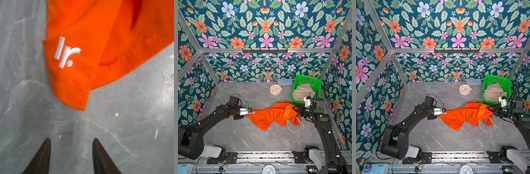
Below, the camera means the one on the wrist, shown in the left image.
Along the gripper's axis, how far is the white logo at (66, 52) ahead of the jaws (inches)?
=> About 2.4 in.
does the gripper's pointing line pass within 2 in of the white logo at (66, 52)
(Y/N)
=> N.
